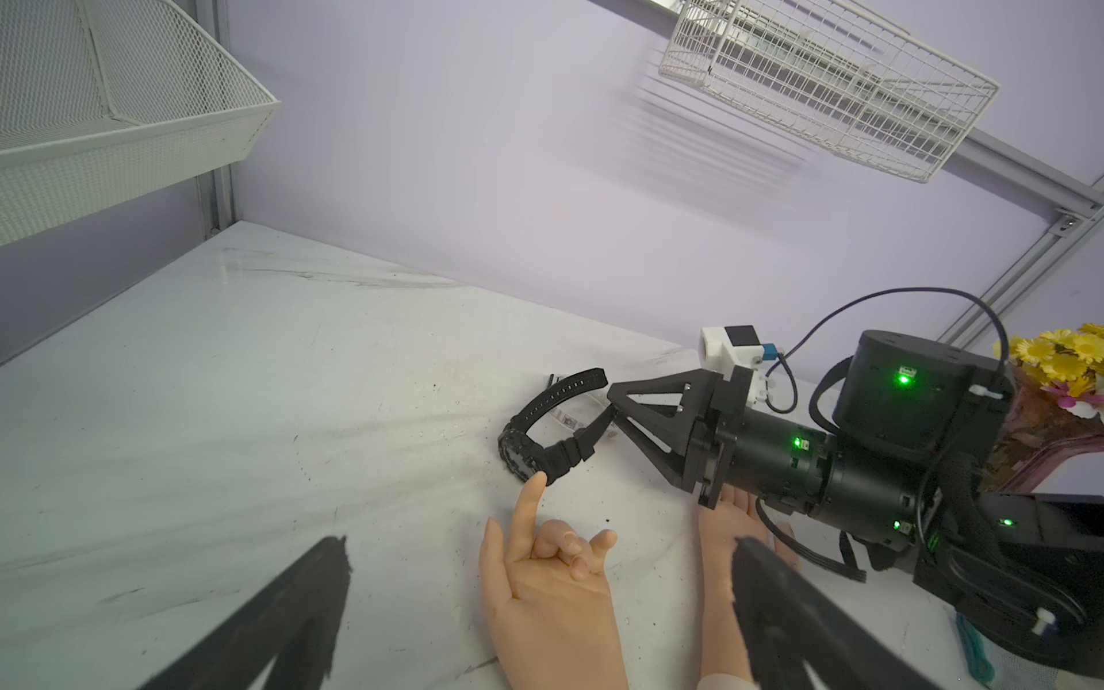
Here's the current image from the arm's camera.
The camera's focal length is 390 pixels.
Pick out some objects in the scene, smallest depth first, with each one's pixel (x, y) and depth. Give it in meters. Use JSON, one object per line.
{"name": "mannequin hand", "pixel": [548, 601], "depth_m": 0.246}
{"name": "white wire basket", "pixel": [839, 77], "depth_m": 0.460}

